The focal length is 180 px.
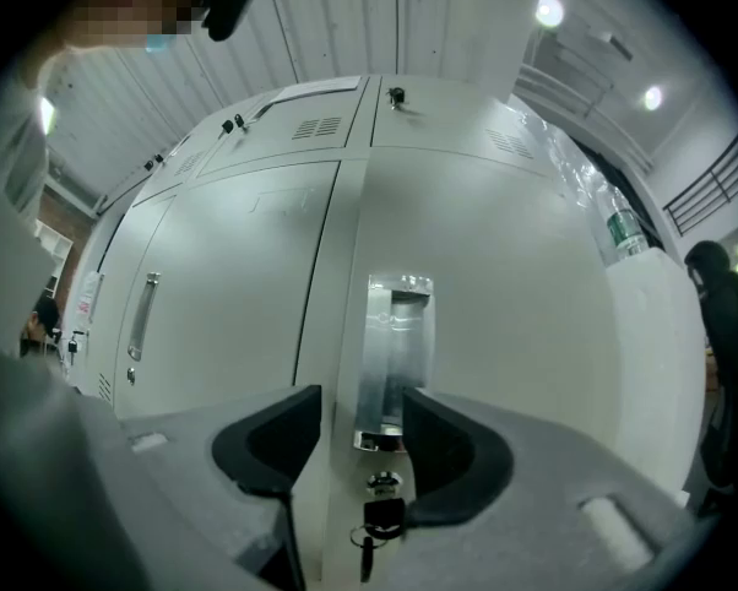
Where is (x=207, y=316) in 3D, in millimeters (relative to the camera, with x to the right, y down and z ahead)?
(-142, 19, 132)

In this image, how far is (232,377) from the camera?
11.6 cm

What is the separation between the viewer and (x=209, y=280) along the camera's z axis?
14.3cm

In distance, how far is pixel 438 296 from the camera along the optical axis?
13.0 centimetres

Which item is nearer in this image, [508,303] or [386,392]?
[386,392]

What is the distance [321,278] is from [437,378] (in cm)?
10.8

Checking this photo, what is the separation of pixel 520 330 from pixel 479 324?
3.6cm

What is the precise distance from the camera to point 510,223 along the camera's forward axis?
0.149 metres

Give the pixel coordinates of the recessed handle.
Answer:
(392,342)

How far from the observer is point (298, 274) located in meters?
0.140

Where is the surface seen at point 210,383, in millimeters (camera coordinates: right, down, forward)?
(-129, 72, 114)

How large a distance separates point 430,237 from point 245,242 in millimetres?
169

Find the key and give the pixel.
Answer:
(379, 518)

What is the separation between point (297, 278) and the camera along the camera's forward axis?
13.9cm

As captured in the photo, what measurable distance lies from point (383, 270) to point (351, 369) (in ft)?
0.243

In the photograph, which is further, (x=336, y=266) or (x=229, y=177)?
(x=229, y=177)

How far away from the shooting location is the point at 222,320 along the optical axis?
13.0 cm

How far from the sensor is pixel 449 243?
0.143 meters
